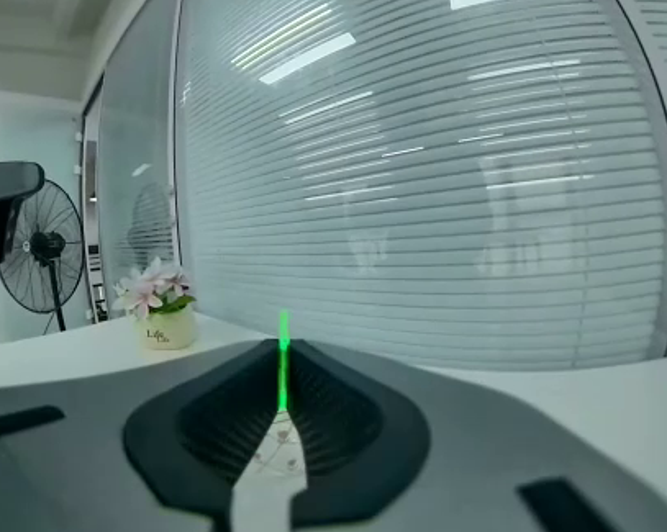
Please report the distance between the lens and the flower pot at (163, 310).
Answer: Around 40.5 centimeters
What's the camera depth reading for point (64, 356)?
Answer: Around 32.0 centimeters
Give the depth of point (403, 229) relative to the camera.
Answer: Around 39.4 centimeters
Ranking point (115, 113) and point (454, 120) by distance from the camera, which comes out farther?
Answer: Point (115, 113)
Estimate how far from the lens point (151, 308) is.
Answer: Around 39.2 centimeters
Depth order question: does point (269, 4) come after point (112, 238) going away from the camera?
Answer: No
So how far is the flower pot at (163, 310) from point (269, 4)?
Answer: Around 74.4 centimeters
